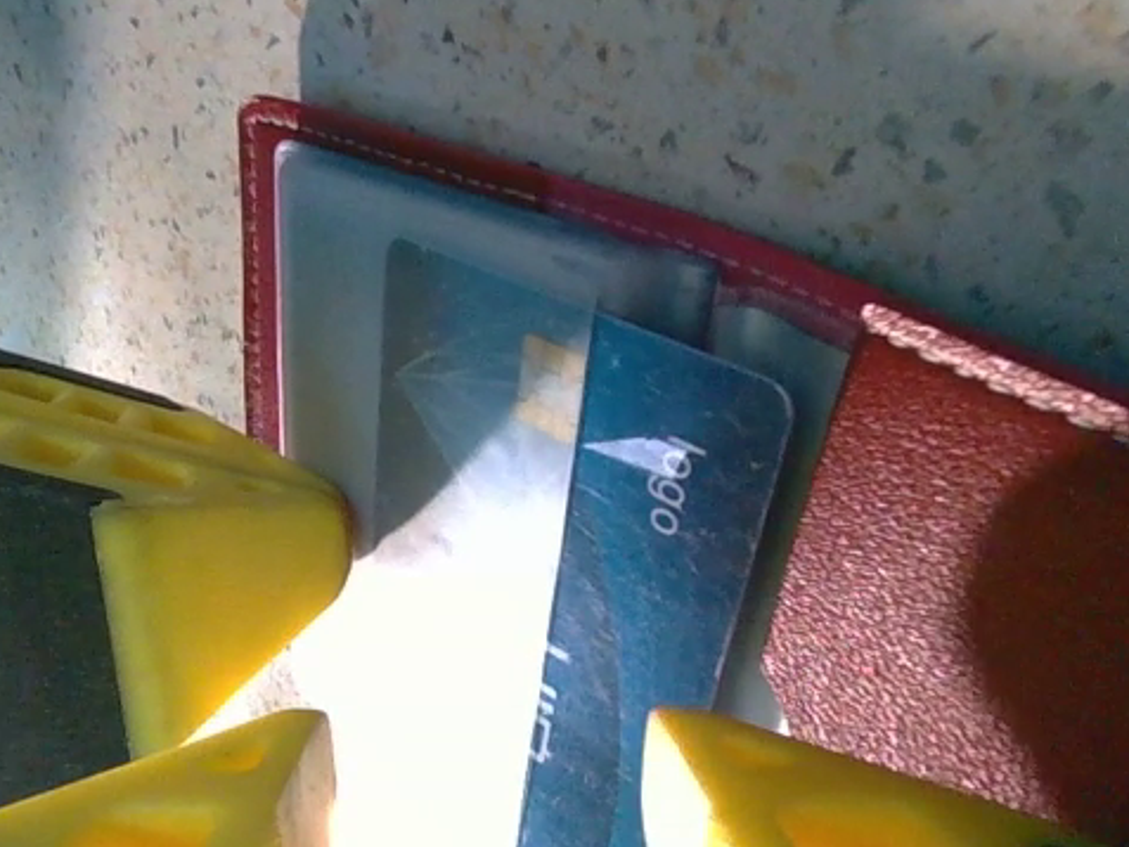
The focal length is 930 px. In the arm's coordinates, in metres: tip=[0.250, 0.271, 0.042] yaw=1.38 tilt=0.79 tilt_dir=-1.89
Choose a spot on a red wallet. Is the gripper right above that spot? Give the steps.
Red wallet: pixel (992, 542)
Spot straight below the gripper: (631, 654)
Gap right in the picture ≈ 0.034 m
Gap up in the picture ≈ 0.026 m
Picture right, in the arm's axes = (cos(yaw), sin(yaw)) = (cos(1.38), sin(1.38)) = (0.190, 0.982)
Picture up, in the arm's axes = (-sin(yaw), cos(yaw)) = (-0.982, 0.190)
Move = gap right × picture right + gap up × picture up = 0.034 × (0.190, 0.982) + 0.026 × (-0.982, 0.190) = (-0.019, 0.038) m
New position = tip + move = (0.250, 0.271) + (-0.019, 0.038) = (0.231, 0.309) m
Distance to move = √((-0.019)² + 0.038²) = 0.042 m
Lined up (within 0.02 m)? 0.042 ≥ 0.02, so no
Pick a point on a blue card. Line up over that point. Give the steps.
Blue card: pixel (649, 618)
Spot straight below the gripper: (631, 654)
Gap right in the picture ≈ 0.002 m
Gap up in the picture ≈ 0.005 m
Picture right, in the arm's axes = (cos(yaw), sin(yaw)) = (cos(1.38), sin(1.38)) = (0.190, 0.982)
Picture up, in the arm's axes = (-sin(yaw), cos(yaw)) = (-0.982, 0.190)
Move = gap right × picture right + gap up × picture up = 0.002 × (0.190, 0.982) + 0.005 × (-0.982, 0.190) = (-0.005, 0.003) m
New position = tip + move = (0.250, 0.271) + (-0.005, 0.003) = (0.245, 0.274) m
Distance to move = √((-0.005)² + 0.003²) = 0.006 m
Lined up before moving (within 0.02 m)? 0.006 < 0.02, so yes
